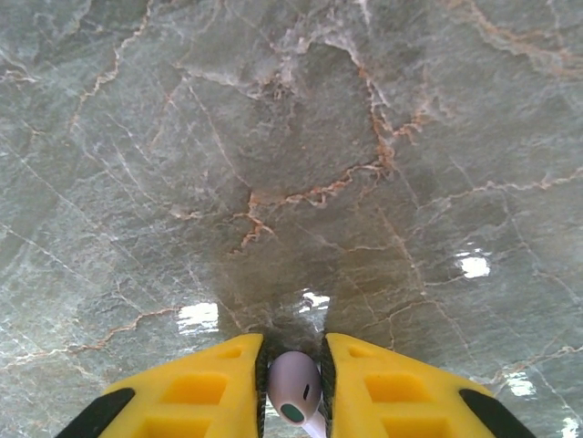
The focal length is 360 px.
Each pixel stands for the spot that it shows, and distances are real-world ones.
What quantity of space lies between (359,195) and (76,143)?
0.063 meters

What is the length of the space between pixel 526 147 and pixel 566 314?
0.137 ft

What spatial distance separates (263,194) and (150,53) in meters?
0.035

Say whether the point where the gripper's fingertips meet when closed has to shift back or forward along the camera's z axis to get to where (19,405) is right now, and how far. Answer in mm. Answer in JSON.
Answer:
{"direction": "forward", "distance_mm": 22}

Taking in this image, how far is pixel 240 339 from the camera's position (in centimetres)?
8.4

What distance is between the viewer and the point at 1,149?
80 mm

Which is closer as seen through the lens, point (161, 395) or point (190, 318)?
point (161, 395)

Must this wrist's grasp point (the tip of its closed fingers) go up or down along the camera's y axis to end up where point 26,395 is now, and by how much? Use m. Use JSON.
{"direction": "down", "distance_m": 0.022}

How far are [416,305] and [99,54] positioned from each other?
0.087m

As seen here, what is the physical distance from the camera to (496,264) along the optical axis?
3.05 inches

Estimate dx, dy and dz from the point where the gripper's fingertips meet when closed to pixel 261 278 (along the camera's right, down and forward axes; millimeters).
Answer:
(-8, -20, -8)

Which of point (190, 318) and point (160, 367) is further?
point (190, 318)

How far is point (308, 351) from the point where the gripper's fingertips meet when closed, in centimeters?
0.3

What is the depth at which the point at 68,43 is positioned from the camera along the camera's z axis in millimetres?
69

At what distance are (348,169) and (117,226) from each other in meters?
0.056

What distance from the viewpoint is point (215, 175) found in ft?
0.252

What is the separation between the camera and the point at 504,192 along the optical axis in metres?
0.071

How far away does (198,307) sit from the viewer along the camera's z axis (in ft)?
0.299

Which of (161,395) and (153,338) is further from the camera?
(153,338)

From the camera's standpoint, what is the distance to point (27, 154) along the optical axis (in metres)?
0.080

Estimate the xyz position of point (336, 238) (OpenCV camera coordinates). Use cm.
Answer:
(0.9, 0.5, 7.9)

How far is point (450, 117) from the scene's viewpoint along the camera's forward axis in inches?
2.63

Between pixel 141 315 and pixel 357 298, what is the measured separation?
0.057m

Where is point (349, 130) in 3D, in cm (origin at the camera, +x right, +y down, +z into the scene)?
(1.1, -1.7, 7.0)

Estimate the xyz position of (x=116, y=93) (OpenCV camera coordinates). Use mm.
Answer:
(-37, -25, 72)
